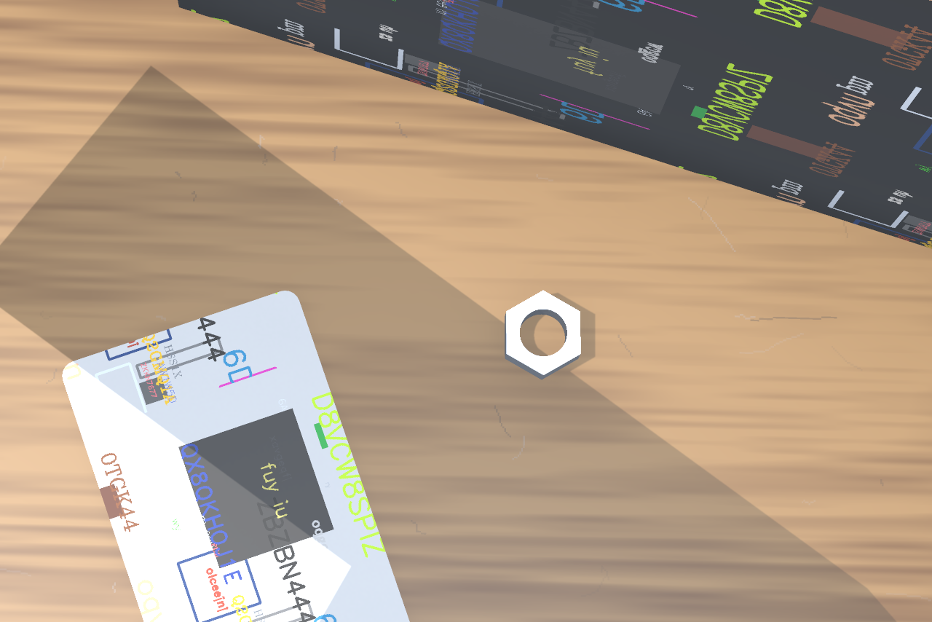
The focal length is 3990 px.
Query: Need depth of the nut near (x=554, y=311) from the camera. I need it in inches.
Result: 34.0
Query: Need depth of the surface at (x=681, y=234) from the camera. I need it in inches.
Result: 34.4
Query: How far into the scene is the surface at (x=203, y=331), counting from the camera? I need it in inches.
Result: 34.1
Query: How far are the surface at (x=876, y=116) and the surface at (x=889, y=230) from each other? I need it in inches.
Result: 4.1
